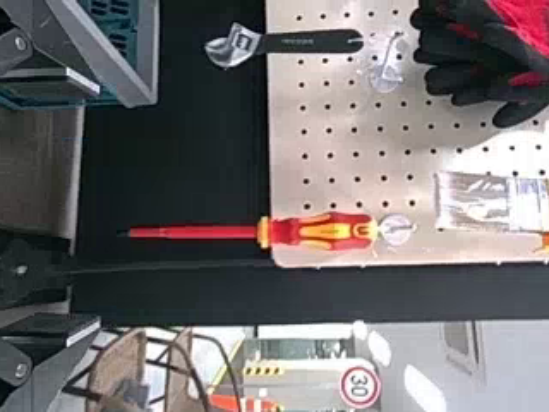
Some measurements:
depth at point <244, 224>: 46.4 centimetres
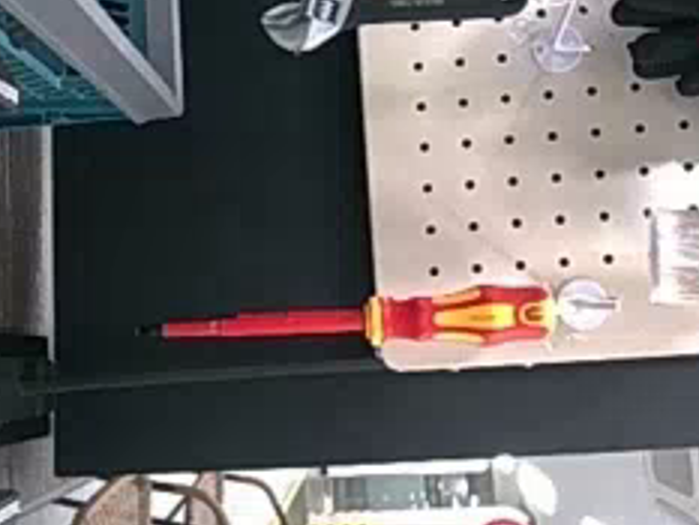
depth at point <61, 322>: 50.9 centimetres
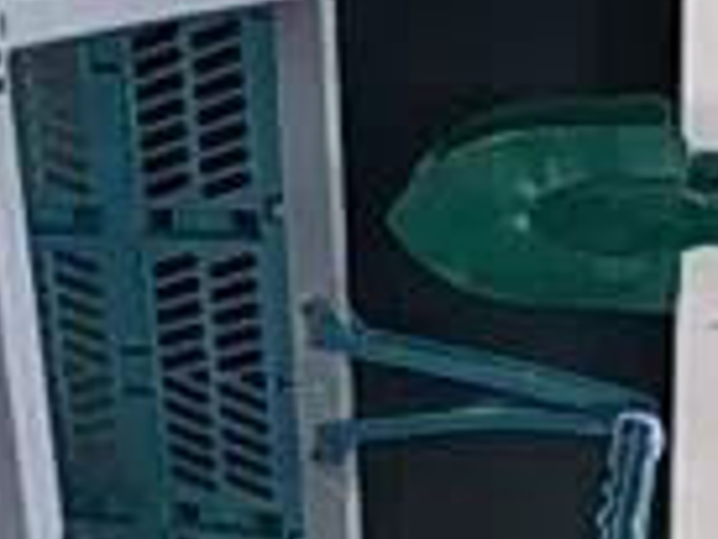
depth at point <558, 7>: 48.2 centimetres
